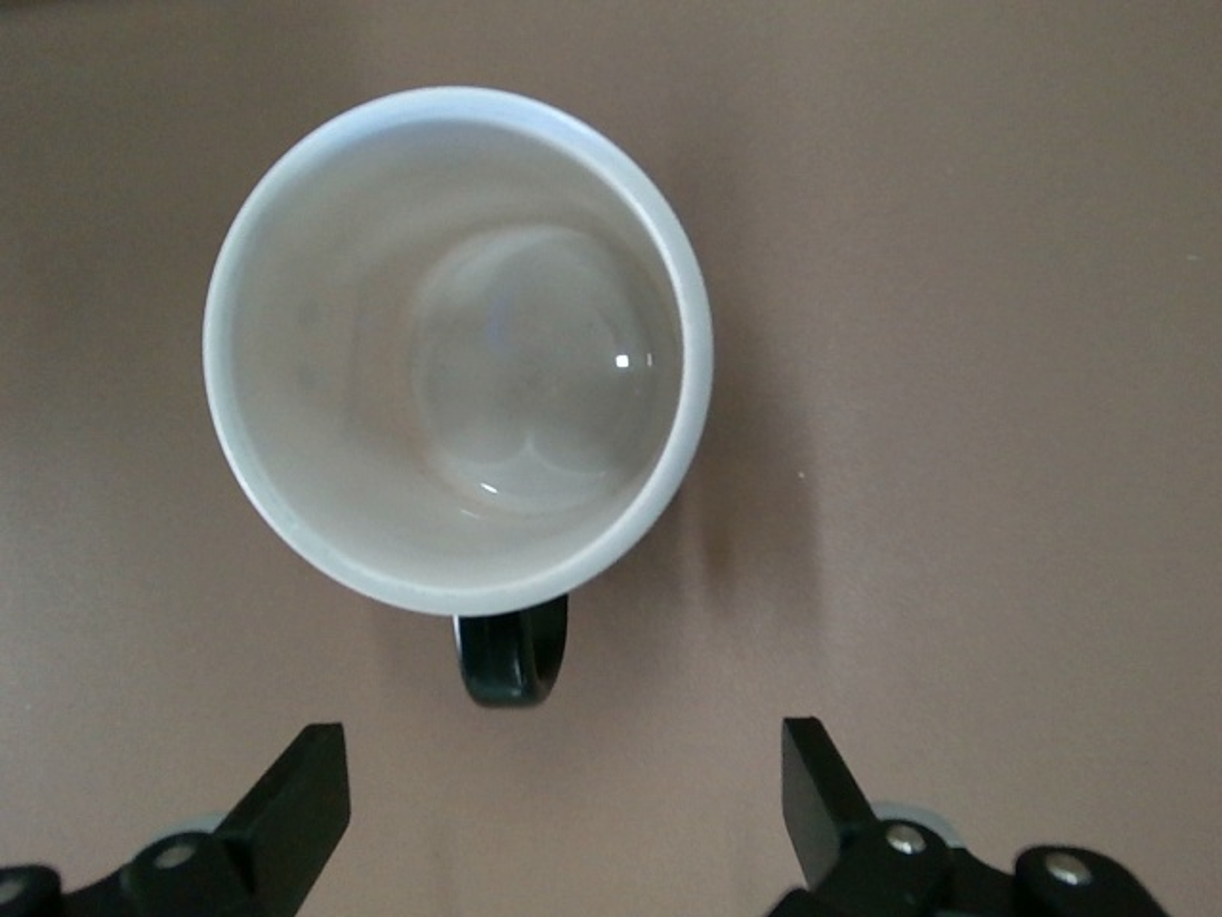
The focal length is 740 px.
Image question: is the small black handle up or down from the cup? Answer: Down
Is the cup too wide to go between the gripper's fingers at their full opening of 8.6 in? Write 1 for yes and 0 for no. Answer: 0
